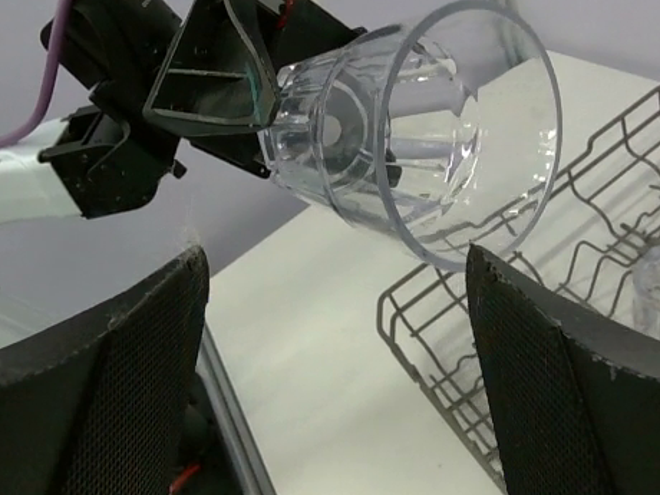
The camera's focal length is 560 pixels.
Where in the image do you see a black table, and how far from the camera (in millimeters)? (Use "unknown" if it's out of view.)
unknown

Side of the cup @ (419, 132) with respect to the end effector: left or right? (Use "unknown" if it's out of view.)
right

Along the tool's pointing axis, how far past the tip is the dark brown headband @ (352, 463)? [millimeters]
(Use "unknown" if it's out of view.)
unknown

